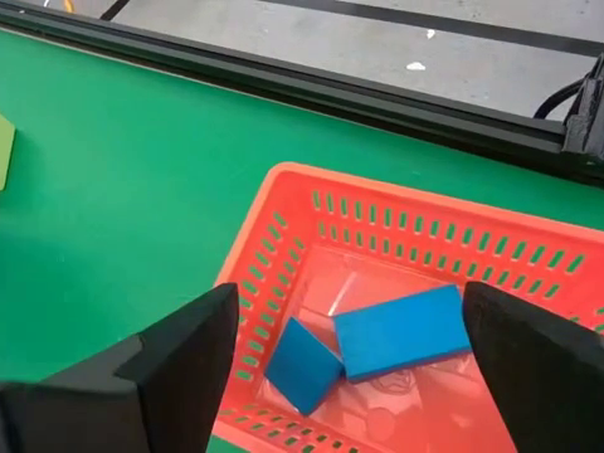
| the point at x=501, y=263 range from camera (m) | 0.172 |
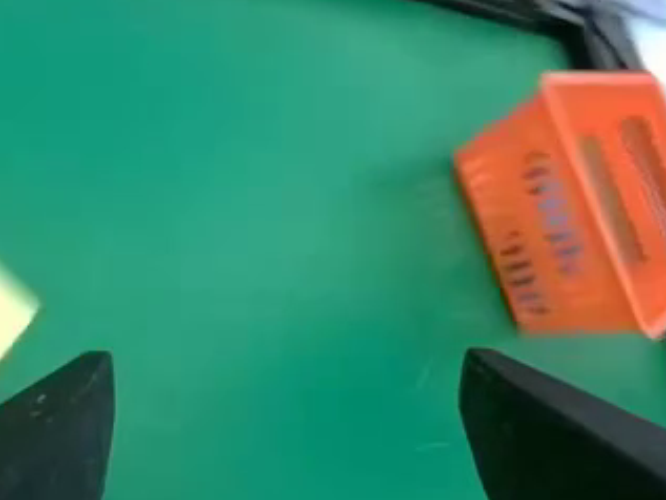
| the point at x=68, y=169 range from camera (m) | 0.179 |
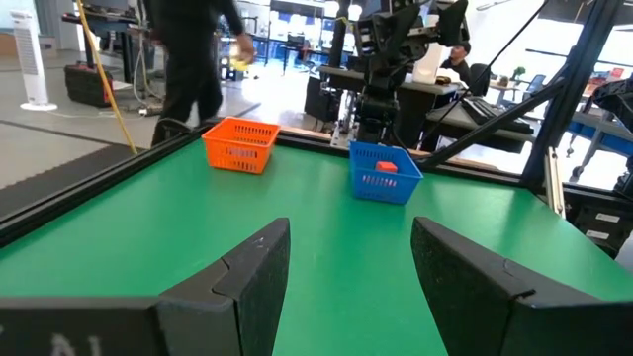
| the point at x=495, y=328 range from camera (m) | 0.063 |
